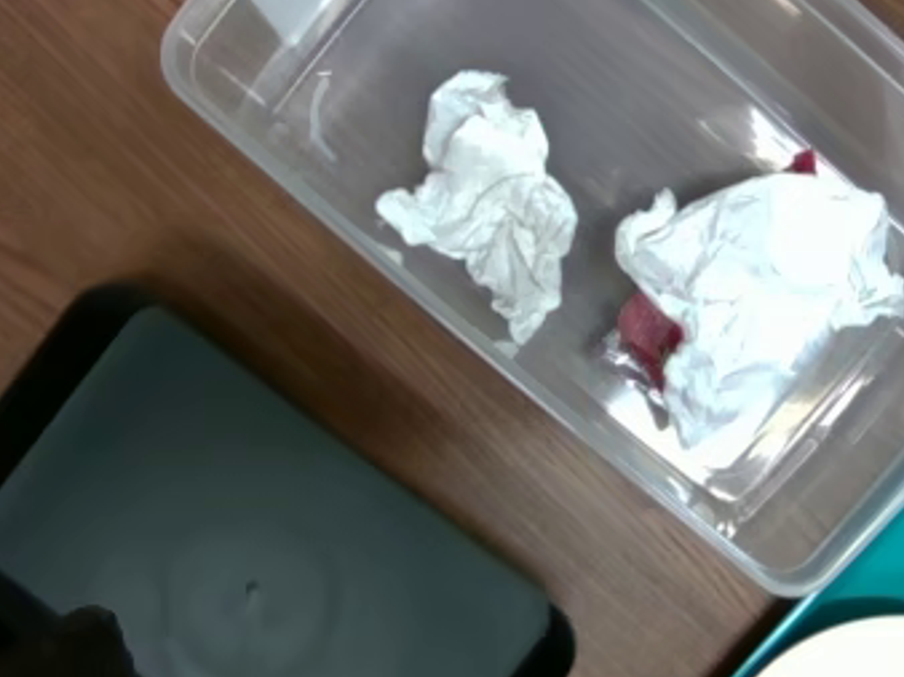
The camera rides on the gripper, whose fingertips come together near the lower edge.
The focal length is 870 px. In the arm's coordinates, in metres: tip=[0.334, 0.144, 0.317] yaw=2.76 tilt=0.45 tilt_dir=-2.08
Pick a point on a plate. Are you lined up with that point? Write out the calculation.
Plate: at (894, 654)
Spot straight below the gripper: (508, 412)
Gap right in the image ≈ 0.187 m
Gap up in the image ≈ -0.116 m
Image right, in the arm's axes = (cos(yaw), sin(yaw)) = (cos(2.76), sin(2.76)) = (-0.928, 0.372)
Image up, in the arm's axes = (-sin(yaw), cos(yaw)) = (-0.372, -0.928)
Move = gap right · image right + gap up · image up = 0.187 · (-0.928, 0.372) + (-0.116) · (-0.372, -0.928) = (-0.130, 0.177) m
Goal = tip + move = (0.334, 0.144) + (-0.130, 0.177) = (0.204, 0.321) m
Length of the move = √((-0.130)² + 0.177²) = 0.220 m
Lined up (within 0.02 m)? 0.220 ≥ 0.02, so no
